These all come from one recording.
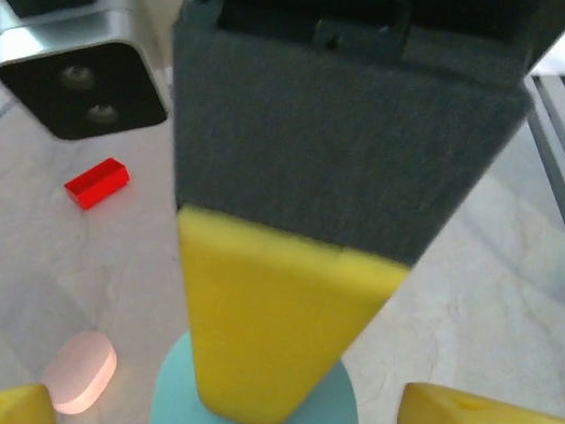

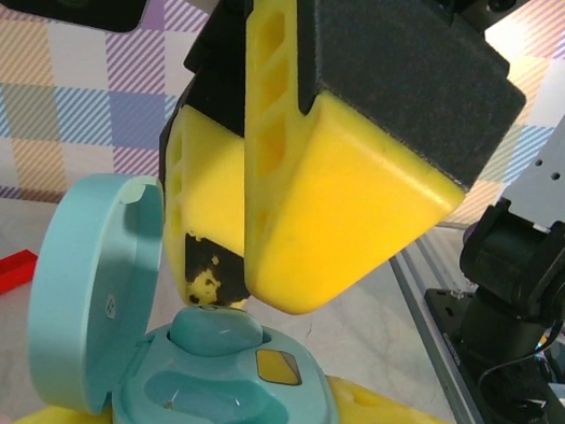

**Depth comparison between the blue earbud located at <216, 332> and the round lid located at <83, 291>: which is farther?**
blue earbud

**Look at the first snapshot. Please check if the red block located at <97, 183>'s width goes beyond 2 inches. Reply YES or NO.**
NO

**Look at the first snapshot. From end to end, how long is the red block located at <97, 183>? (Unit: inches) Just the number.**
2.6

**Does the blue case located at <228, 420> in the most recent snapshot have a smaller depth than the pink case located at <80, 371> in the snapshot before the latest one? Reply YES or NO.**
YES

